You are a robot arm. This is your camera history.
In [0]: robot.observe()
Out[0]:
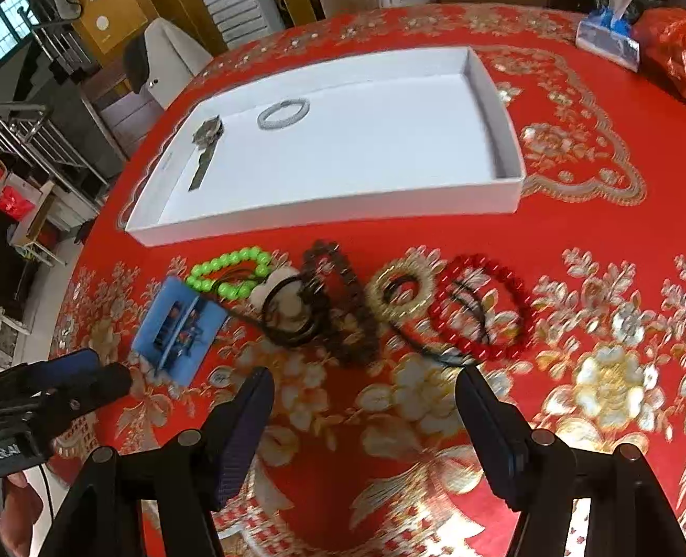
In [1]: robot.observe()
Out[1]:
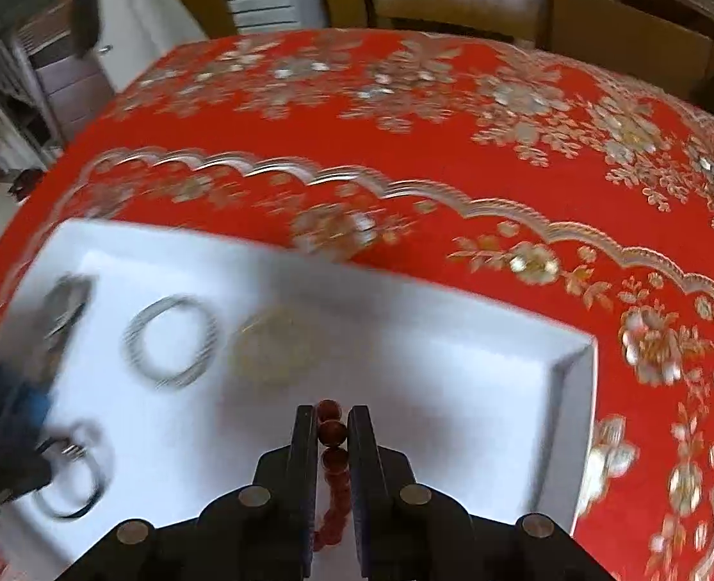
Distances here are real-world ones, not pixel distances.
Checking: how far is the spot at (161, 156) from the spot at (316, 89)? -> I'd say 14.9 centimetres.
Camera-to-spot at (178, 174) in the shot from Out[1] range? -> I'd say 28.2 centimetres.
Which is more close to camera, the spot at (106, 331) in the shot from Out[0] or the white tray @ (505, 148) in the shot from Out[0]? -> Should be the white tray @ (505, 148) in the shot from Out[0].
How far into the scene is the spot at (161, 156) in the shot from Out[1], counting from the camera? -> Roughly 30.1 centimetres.
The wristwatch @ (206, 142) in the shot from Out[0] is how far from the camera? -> About 32.6 centimetres from the camera.
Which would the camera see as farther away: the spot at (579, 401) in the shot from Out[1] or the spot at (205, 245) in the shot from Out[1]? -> It would be the spot at (205, 245) in the shot from Out[1].
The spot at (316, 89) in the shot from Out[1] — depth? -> The depth is 32.0 centimetres.
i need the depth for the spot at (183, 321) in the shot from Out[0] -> About 19.7 centimetres.
